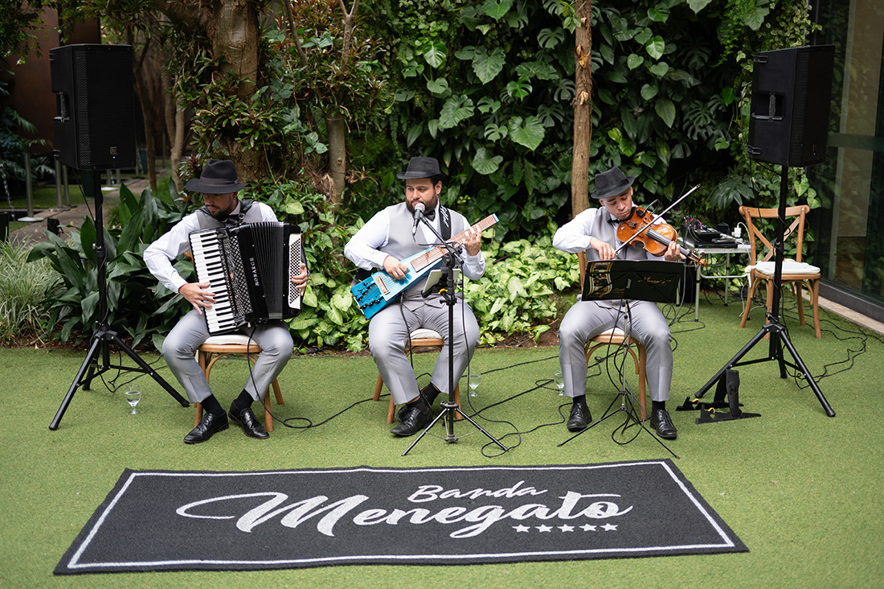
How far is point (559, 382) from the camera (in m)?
4.520
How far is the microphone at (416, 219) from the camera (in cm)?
365.4
